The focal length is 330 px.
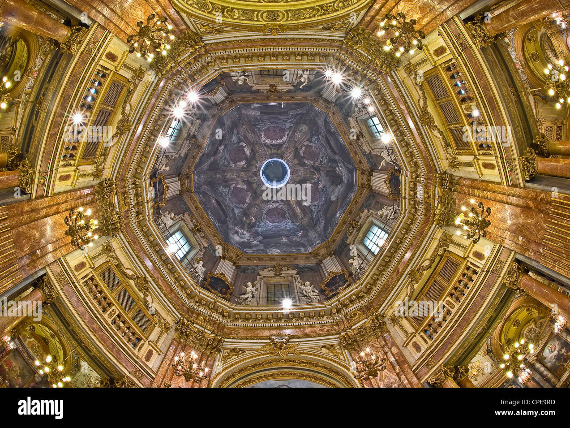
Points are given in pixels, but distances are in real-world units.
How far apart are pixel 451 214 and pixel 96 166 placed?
16.0 m

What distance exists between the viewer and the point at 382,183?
20752mm

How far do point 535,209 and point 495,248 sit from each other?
233 centimetres

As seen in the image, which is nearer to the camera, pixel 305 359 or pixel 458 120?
pixel 458 120

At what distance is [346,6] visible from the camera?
13582 mm

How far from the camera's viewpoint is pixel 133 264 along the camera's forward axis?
54.0ft

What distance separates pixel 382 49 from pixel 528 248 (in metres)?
10.0

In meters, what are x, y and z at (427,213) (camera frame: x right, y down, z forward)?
(7.18, -0.04, 16.64)

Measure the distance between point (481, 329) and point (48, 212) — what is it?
1719 cm

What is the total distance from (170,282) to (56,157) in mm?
8220

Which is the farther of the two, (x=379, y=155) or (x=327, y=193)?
(x=327, y=193)

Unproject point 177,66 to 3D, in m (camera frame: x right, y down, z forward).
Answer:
(-4.87, -6.68, 14.96)

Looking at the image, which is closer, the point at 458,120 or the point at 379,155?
the point at 458,120

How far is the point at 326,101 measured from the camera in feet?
74.0

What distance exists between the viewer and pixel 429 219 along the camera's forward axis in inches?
651

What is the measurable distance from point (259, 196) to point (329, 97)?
33.7ft

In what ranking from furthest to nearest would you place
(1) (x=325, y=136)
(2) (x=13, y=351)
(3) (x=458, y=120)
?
(1) (x=325, y=136), (3) (x=458, y=120), (2) (x=13, y=351)

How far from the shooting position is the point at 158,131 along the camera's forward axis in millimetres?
16530

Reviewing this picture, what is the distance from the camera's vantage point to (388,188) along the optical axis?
65.5 feet

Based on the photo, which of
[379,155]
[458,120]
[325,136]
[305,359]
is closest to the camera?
[458,120]

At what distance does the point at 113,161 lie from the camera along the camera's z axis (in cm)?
1534

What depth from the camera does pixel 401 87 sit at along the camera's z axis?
15.0m
